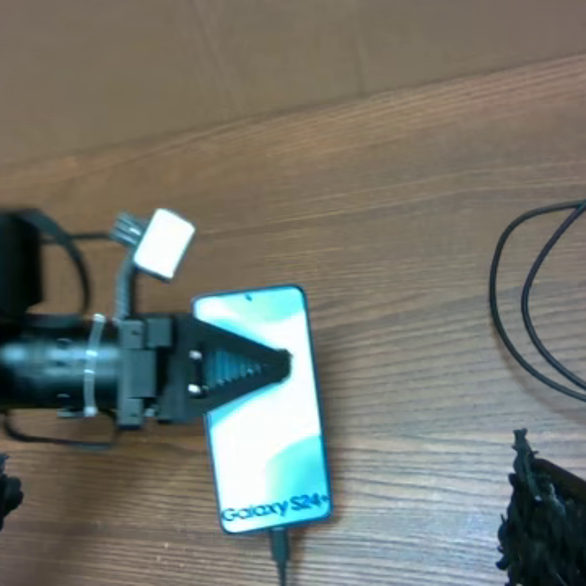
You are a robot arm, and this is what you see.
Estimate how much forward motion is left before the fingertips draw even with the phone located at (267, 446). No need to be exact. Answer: 0.20 m in the pointing direction.
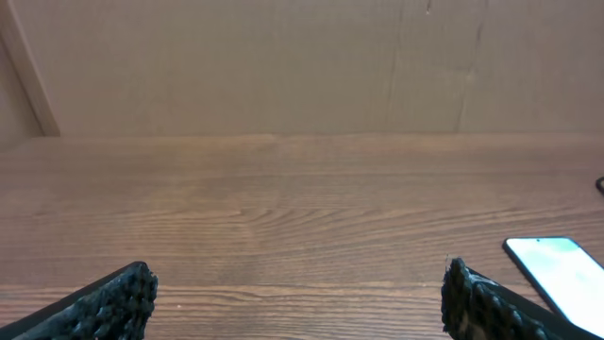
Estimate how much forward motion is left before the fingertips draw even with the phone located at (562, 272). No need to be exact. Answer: 0.16 m in the pointing direction.
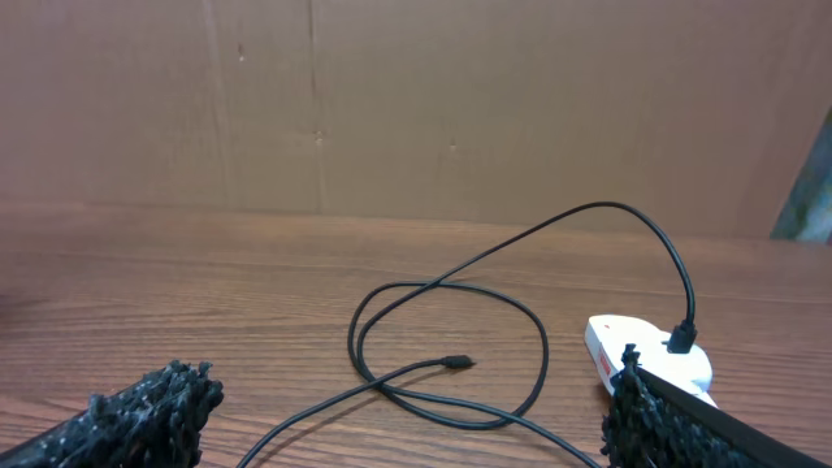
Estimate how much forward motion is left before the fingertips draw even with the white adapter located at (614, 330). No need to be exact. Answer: 0.22 m in the pointing direction.
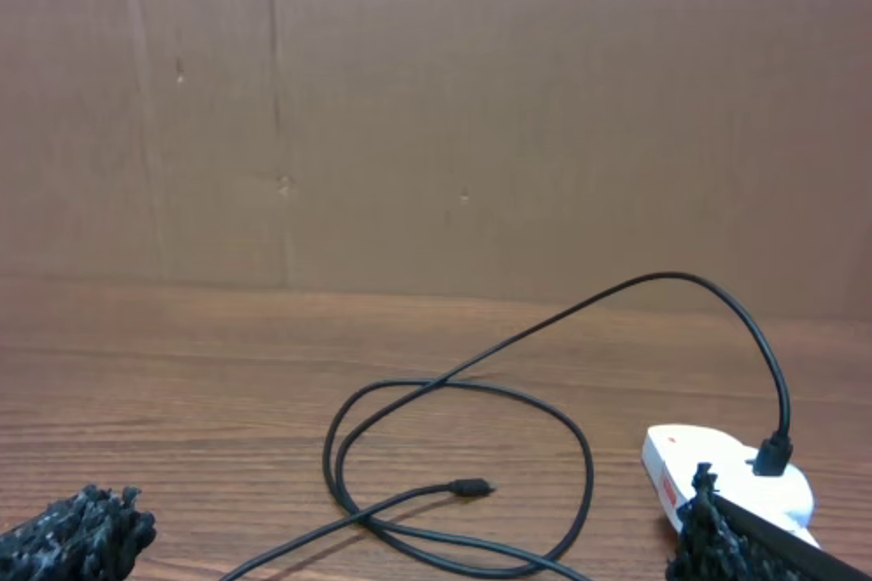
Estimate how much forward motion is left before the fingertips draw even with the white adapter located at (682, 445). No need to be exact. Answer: 0.22 m in the pointing direction.
